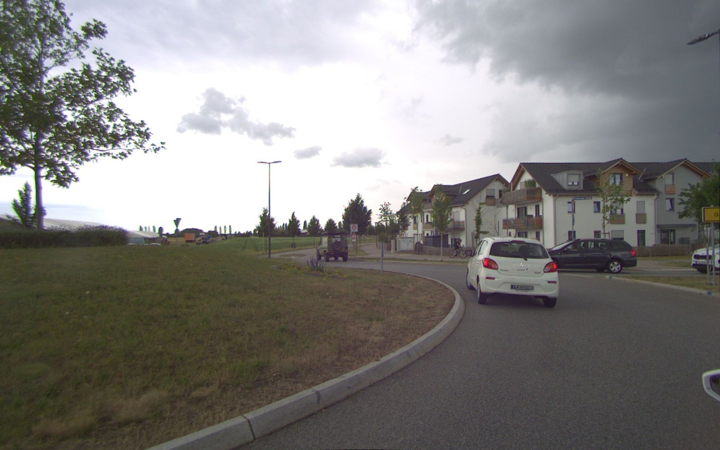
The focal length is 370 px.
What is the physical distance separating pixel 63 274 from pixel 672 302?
38.6ft

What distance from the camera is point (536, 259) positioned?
740 cm

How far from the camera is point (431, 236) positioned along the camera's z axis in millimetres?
43096

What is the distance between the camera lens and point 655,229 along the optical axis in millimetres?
38689

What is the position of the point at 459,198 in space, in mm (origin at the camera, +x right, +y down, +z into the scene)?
(12863, -3683, 49235)

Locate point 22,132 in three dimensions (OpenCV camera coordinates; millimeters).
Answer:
(-9097, -2432, 9867)

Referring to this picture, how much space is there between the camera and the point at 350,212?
4283 cm

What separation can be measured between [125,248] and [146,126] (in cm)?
431

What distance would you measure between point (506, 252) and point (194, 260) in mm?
6804

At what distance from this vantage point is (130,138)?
12.3m

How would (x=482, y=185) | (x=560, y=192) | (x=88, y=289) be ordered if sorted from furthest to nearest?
(x=482, y=185), (x=560, y=192), (x=88, y=289)

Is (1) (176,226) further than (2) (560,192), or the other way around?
(2) (560,192)

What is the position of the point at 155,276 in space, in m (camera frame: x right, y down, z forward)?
(-3.57, 0.81, 6.36)

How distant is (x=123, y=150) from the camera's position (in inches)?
509

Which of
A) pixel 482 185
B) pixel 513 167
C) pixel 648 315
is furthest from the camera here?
pixel 482 185

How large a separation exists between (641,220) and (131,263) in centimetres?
4596

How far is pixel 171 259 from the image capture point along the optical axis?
8087mm

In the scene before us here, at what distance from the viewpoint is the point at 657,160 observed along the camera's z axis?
40.5 m

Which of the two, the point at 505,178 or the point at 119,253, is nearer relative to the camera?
the point at 119,253

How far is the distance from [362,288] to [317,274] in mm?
1637

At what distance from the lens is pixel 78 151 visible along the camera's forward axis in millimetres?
12758

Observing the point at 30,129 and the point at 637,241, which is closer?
the point at 30,129

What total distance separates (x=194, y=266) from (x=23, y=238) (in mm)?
5210
